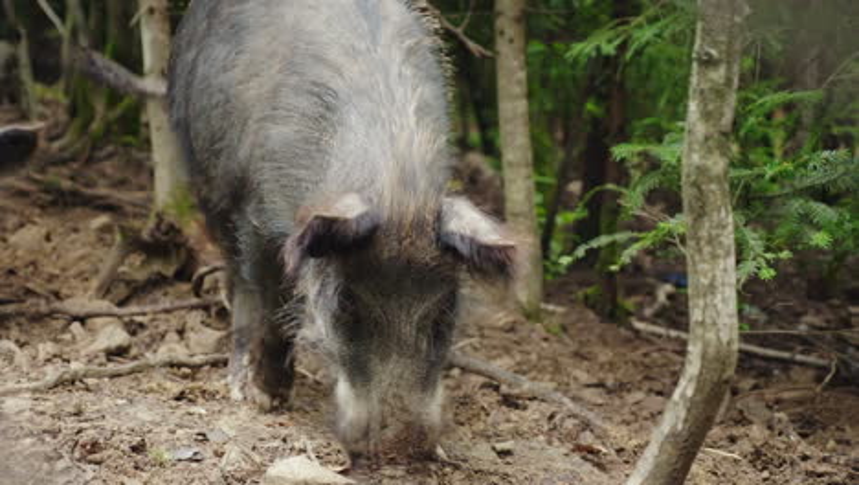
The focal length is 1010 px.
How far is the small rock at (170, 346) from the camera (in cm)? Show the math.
Edge pixels: (153, 353), (191, 353)
Actual size ≈ 21.3 cm
Size in pixels = 191 - 153 = 38 px
Depth = focal length * actual size / size in pixels = 1010 * 21.3 / 38 = 566.1 cm
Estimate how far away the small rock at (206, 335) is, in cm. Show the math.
Edge pixels: (185, 332), (227, 332)
Actual size ≈ 24.9 cm
Size in pixels = 227 - 185 = 42 px
Depth = focal length * actual size / size in pixels = 1010 * 24.9 / 42 = 598.8 cm
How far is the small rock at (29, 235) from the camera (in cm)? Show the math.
Edge pixels: (9, 237), (49, 241)
Actual size ≈ 28.1 cm
Size in pixels = sqrt((49 - 9)^2 + (241 - 237)^2) = 40 px
Depth = focal length * actual size / size in pixels = 1010 * 28.1 / 40 = 709.5 cm
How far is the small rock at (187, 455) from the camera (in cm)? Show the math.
Edge pixels: (171, 455), (203, 455)
Actual size ≈ 13.2 cm
Size in pixels = 203 - 171 = 32 px
Depth = focal length * actual size / size in pixels = 1010 * 13.2 / 32 = 416.6 cm
